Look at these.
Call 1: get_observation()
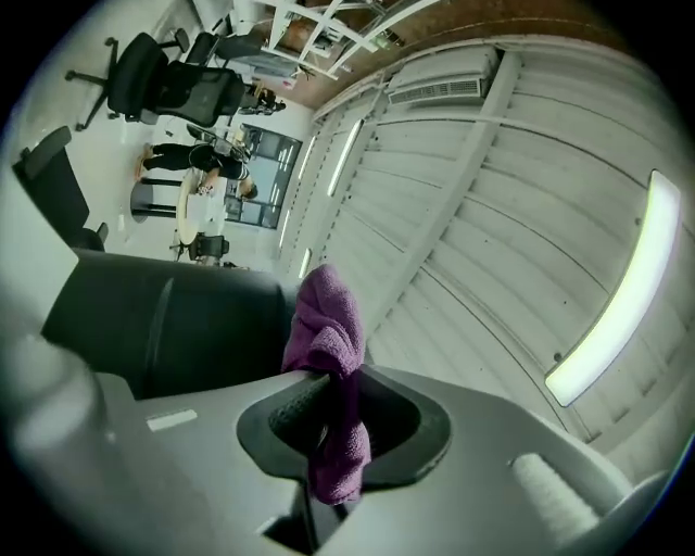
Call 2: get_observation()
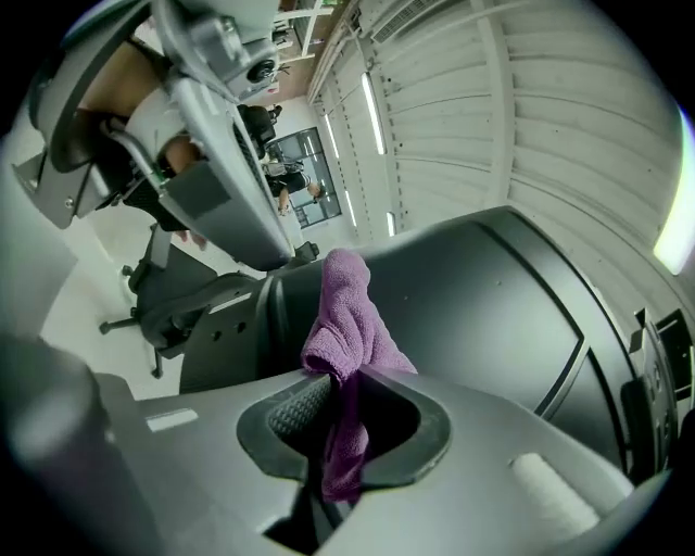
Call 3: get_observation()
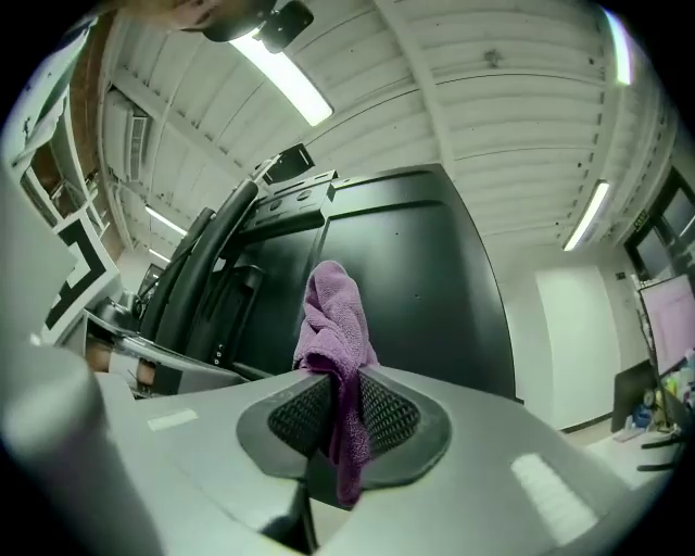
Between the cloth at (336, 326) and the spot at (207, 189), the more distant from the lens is the spot at (207, 189).
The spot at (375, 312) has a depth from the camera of 0.2 metres.
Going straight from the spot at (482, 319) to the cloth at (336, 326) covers 0.2 metres.
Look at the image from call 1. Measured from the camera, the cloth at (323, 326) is 0.1 metres away.
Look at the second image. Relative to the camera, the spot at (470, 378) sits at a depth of 0.1 metres.
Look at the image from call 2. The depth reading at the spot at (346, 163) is 3.8 metres.
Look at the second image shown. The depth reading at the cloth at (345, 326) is 0.1 metres.
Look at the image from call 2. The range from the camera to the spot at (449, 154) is 1.4 metres.
